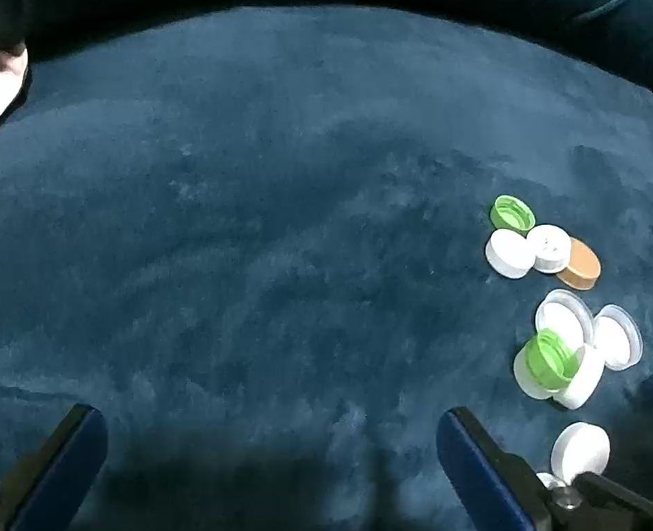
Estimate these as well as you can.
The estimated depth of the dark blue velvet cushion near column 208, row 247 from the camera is 0.213 m.
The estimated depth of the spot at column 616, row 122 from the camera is 0.400 m.
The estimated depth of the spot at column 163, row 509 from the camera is 0.141 m.
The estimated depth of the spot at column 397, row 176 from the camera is 0.269 m.
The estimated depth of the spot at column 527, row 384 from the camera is 0.183 m.
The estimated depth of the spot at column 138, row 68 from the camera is 0.319 m.
